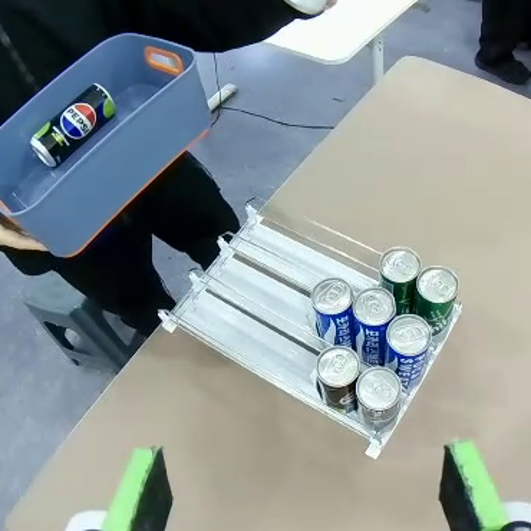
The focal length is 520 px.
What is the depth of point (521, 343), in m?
0.704
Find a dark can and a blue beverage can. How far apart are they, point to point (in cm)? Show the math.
Dark can: at (56, 139), depth ≈ 57.8 cm
Blue beverage can: at (330, 297), depth ≈ 61.7 cm
Offset in the image plane ≈ 39.6 cm
Depth offset = 61.7 − 57.8 = 3.9 cm
Total distance = √(offset in the image plane² + depth offset²) = √(39.6² + 3.9²) = 39.8 cm
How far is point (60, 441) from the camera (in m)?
1.630
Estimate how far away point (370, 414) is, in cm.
57.7
